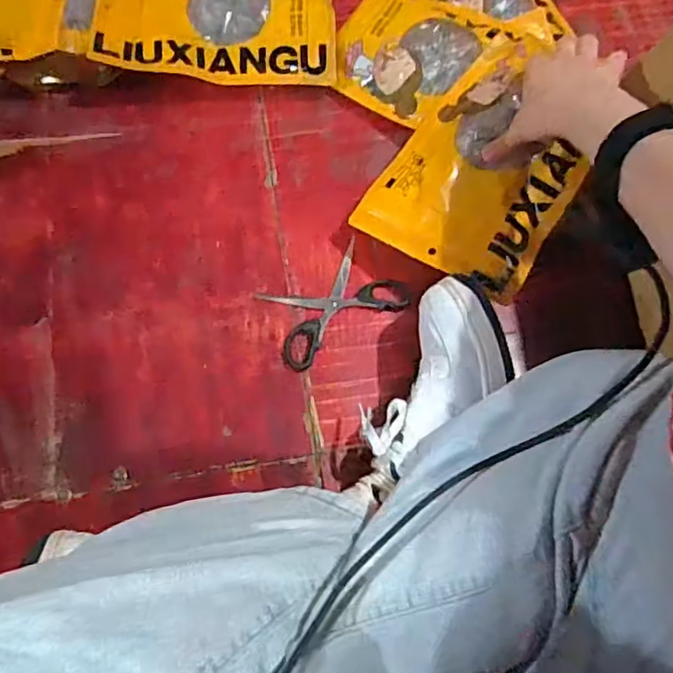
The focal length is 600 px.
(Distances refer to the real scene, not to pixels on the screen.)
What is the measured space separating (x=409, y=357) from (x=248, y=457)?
18.0cm

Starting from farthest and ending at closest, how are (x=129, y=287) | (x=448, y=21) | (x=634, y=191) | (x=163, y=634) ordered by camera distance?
(x=448, y=21), (x=129, y=287), (x=634, y=191), (x=163, y=634)

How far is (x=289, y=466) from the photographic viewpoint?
0.54 meters

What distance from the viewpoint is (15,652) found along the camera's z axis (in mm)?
313

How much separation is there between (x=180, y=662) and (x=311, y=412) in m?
0.26

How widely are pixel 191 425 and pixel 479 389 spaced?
260mm

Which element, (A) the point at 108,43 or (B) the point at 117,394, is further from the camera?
(A) the point at 108,43

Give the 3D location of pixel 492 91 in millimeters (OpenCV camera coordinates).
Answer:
(151, -237, 582)

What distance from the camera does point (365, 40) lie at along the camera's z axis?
2.143 ft

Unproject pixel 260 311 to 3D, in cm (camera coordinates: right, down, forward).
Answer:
(-7.5, -2.5, 58.5)

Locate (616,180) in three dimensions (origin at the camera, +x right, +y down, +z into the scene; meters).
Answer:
(0.185, -0.103, 0.403)

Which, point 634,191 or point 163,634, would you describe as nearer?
point 163,634

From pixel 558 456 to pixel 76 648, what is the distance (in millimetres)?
293

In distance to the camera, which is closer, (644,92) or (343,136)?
(644,92)

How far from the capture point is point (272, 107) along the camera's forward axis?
658 millimetres

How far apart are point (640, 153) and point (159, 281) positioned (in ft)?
1.39

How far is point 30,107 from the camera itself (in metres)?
0.64

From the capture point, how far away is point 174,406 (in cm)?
55.2

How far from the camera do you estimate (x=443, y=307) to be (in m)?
0.51

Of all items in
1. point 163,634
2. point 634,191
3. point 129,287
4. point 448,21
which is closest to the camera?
point 163,634

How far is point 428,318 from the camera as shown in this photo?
0.52m

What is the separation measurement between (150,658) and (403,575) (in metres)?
0.16

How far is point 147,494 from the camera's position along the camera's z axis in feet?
1.73
